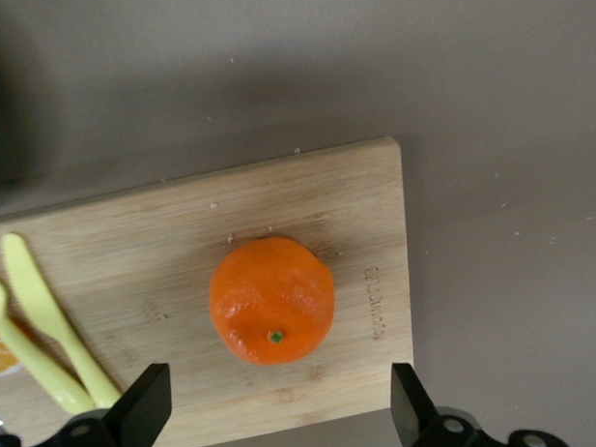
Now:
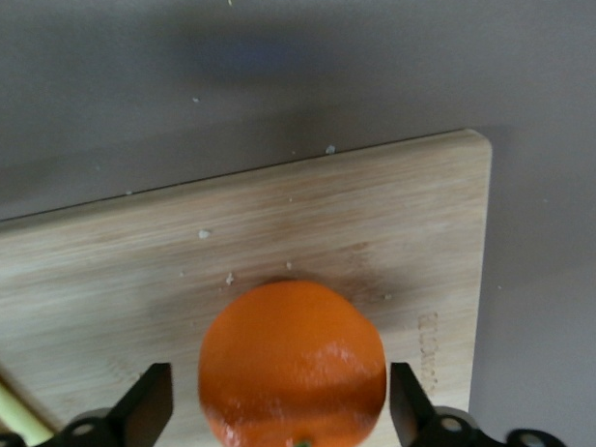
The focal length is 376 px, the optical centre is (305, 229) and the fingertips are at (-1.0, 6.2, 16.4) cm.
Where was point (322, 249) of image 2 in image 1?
[292, 217]
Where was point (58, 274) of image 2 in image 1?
[115, 234]
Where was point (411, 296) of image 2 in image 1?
[357, 253]
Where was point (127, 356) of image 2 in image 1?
[156, 300]
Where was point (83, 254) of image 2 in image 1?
[133, 220]
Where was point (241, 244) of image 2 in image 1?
[238, 213]
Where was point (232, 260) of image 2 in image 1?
[232, 225]
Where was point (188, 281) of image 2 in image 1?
[202, 240]
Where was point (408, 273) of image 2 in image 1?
[353, 235]
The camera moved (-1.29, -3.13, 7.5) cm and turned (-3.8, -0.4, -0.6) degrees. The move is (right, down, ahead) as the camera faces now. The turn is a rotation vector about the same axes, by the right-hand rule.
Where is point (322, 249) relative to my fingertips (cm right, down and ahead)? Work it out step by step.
In image 1: (292, 217)
Lens distortion: small
Corrected for the turn = (292, 217) rotated by (3.8, 0.4, 0.6) degrees = (295, 192)
Shift in y = 192 - 249 = -57 px
Pixels from centre = 192 - 229 = -37 px
Depth = (focal length × move down - pixels from centre × move ahead) / shift = (376 × (-3.13) - (-37) × 7.5) / (-57) = (-1176.88 - (-277.5)) / (-57) = -899.38 / (-57) = 15.8 cm
Right of the camera = (x - centre x) × depth / focal length = (322 - 305) × 15.8 / 376 = 0.7 cm
Down from the camera = (y - centre y) × depth / focal length = (249 - 229) × 15.8 / 376 = 0.8 cm
From the fingertips = (right, down, depth) - fingertips = (0.7, 0.8, 15.8) - (-1.0, 6.2, 16.4) = (1.7, -5.4, -0.6) cm
Between the fingers? no
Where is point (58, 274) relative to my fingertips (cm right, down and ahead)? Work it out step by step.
In image 1: (115, 234)
Lens distortion: small
Corrected for the turn = (115, 234) rotated by (3.8, 0.4, 0.6) degrees = (118, 207)
Shift in y = 207 - 274 = -67 px
Pixels from centre = 207 - 229 = -22 px
Depth = (focal length × move down - pixels from centre × move ahead) / shift = (376 × (-3.13) - (-22) × 7.5) / (-67) = (-1176.88 - (-165)) / (-67) = -1011.88 / (-67) = 15.1 cm
Right of the camera = (x - centre x) × depth / focal length = (58 - 305) × 15.1 / 376 = -9.9 cm
Down from the camera = (y - centre y) × depth / focal length = (274 - 229) × 15.1 / 376 = 1.8 cm
From the fingertips = (right, down, depth) - fingertips = (-9.9, 1.8, 15.1) - (-1.0, 6.2, 16.4) = (-8.9, -4.4, -1.3) cm
Between the fingers? no
